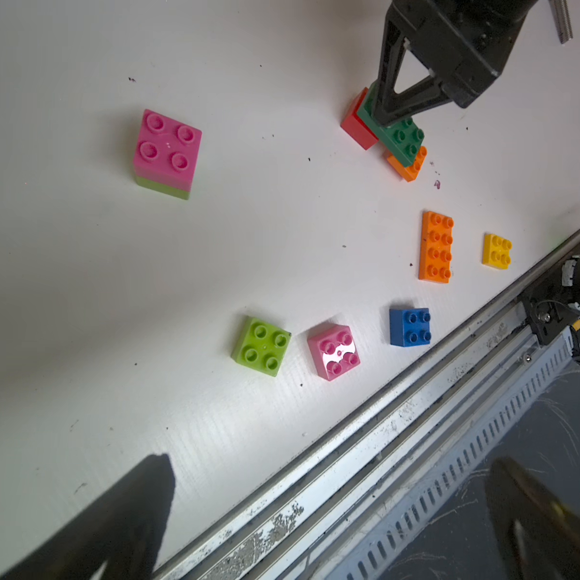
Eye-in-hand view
A curtain drawn across the picture starting from the right side would cover which first, the small orange brick @ 435,224 or the pink brick @ 168,139? Answer in JSON. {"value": "the small orange brick"}
Which sits closer to the frame's right border: the pink brick @ 168,139 or the small orange brick @ 435,224? Answer in JSON. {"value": "the small orange brick"}
Suppose we store range-from-camera for the pink brick @ 168,139 and the small orange brick @ 435,224. Which gets the maximum of the two ranges, the small orange brick @ 435,224 or the pink brick @ 168,139? Answer in JSON. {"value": "the small orange brick"}
If a background remover erased everything farther away than the nearer of the pink brick @ 168,139 and the small orange brick @ 435,224, would the pink brick @ 168,139 be erased? Answer in JSON. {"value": "no"}
